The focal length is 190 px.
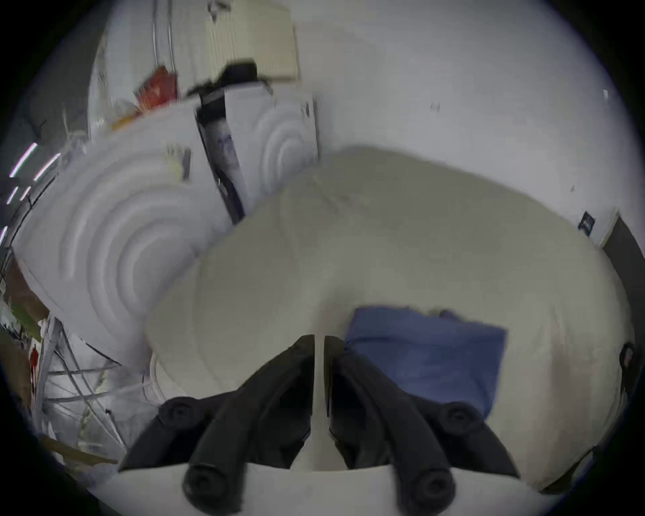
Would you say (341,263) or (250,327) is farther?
(341,263)

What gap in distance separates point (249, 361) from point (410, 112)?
1104 mm

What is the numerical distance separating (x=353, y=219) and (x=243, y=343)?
1.147 feet

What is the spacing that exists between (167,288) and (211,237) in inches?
7.65

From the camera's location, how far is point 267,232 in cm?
43.5

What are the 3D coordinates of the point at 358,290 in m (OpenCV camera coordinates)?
(0.057, 0.051, 0.303)

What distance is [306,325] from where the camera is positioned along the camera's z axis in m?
0.267

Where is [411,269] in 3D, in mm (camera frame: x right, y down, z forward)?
(161, 19, 323)

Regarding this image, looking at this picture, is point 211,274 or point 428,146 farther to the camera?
point 428,146

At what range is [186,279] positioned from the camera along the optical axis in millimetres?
348

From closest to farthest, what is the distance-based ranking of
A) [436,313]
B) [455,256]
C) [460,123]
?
[436,313], [455,256], [460,123]

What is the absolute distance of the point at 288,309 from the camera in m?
0.288

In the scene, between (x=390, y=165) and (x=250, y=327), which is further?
(x=390, y=165)

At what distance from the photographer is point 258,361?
232 millimetres

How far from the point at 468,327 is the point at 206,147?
72.2 centimetres

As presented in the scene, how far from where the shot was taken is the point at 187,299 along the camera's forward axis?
312mm

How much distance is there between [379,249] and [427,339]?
0.197 metres

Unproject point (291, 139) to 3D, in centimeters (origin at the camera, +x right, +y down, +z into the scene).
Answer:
(-13.3, -50.5, 69.9)

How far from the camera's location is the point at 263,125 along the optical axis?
0.531 m

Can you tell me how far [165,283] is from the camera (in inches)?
14.98

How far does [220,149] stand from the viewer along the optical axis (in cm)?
48.2

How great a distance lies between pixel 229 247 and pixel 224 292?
5.19 inches

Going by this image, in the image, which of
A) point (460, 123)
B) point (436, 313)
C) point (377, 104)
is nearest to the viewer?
point (436, 313)
